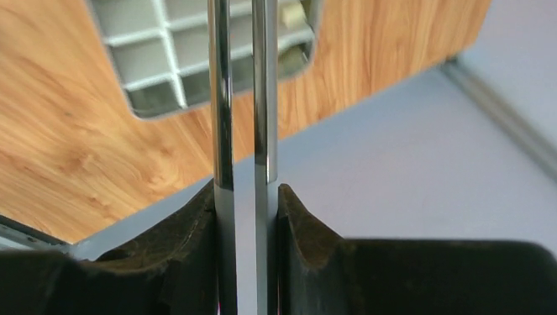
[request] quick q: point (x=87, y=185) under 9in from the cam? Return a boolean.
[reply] False
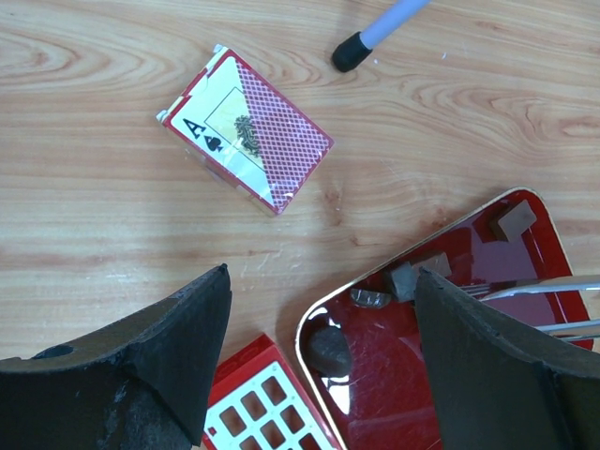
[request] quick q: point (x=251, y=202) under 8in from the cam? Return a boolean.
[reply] False
